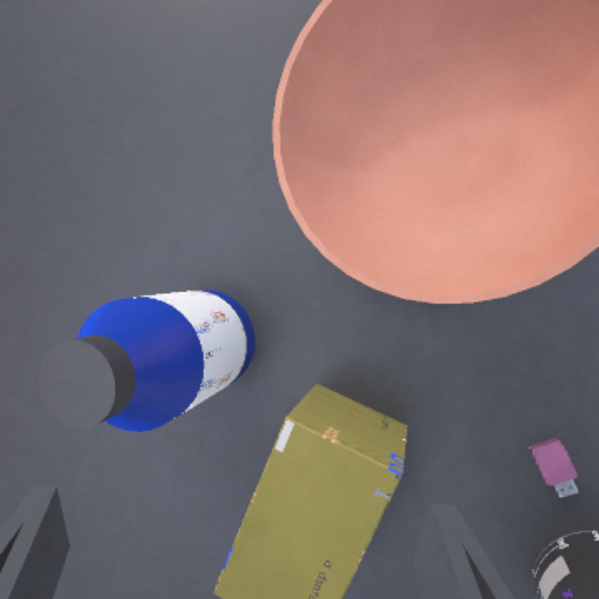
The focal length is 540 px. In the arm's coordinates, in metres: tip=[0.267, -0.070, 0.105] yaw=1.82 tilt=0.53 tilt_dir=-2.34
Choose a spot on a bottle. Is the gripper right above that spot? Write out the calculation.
Bottle: pixel (147, 359)
Spot straight below the gripper: (352, 367)
Offset right in the picture: about -0.060 m
Offset up in the picture: about 0.014 m
Picture right, in the arm's axes = (cos(yaw), sin(yaw)) = (cos(1.82), sin(1.82)) = (-0.247, 0.969)
Picture up, in the arm's axes = (-sin(yaw), cos(yaw)) = (-0.969, -0.247)
Move = offset right * picture right + offset up * picture up = -0.060 * (-0.247, 0.969) + 0.014 * (-0.969, -0.247) = (0.001, -0.062) m
Target = tip + move = (0.267, -0.070) + (0.001, -0.062) = (0.268, -0.132) m
Distance to move = sqrt(0.001^2 + (-0.062)^2) = 0.062 m
Lined up (within 0.02 m)? 0.062 >= 0.02, so no
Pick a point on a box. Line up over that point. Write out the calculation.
Box: pixel (314, 514)
Spot straight below the gripper: (352, 367)
Offset right in the picture: about -0.004 m
Offset up in the picture: about -0.047 m
Picture right, in the arm's axes = (cos(yaw), sin(yaw)) = (cos(1.82), sin(1.82)) = (-0.247, 0.969)
Picture up, in the arm's axes = (-sin(yaw), cos(yaw)) = (-0.969, -0.247)
Move = offset right * picture right + offset up * picture up = -0.004 * (-0.247, 0.969) + (-0.047) * (-0.969, -0.247) = (0.047, 0.008) m
Target = tip + move = (0.267, -0.070) + (0.047, 0.008) = (0.314, -0.062) m
Distance to move = sqrt(0.047^2 + 0.008^2) = 0.048 m
Lined up before the move (within 0.02 m)? 0.048 >= 0.02, so no
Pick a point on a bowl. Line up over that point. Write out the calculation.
Bowl: pixel (469, 137)
Spot straight below the gripper: (352, 367)
Offset right in the picture: about 0.045 m
Offset up in the picture: about 0.107 m
Picture right, in the arm's axes = (cos(yaw), sin(yaw)) = (cos(1.82), sin(1.82)) = (-0.247, 0.969)
Picture up, in the arm's axes = (-sin(yaw), cos(yaw)) = (-0.969, -0.247)
Move = offset right * picture right + offset up * picture up = 0.045 * (-0.247, 0.969) + 0.107 * (-0.969, -0.247) = (-0.115, 0.017) m
Target = tip + move = (0.267, -0.070) + (-0.115, 0.017) = (0.152, -0.053) m
Distance to move = sqrt((-0.115)^2 + 0.017^2) = 0.116 m
Lined up before the move (within 0.02 m)? 0.116 >= 0.02, so no
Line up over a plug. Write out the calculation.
Plug: pixel (556, 466)
Spot straight below the gripper: (352, 367)
Offset right in the picture: about 0.092 m
Offset up in the picture: about -0.034 m
Picture right, in the arm's axes = (cos(yaw), sin(yaw)) = (cos(1.82), sin(1.82)) = (-0.247, 0.969)
Picture up, in the arm's axes = (-sin(yaw), cos(yaw)) = (-0.969, -0.247)
Move = offset right * picture right + offset up * picture up = 0.092 * (-0.247, 0.969) + (-0.034) * (-0.969, -0.247) = (0.010, 0.098) m
Target = tip + move = (0.267, -0.070) + (0.010, 0.098) = (0.277, 0.028) m
Distance to move = sqrt(0.010^2 + 0.098^2) = 0.099 m
Lined up before the move (within 0.02 m)? 0.099 >= 0.02, so no
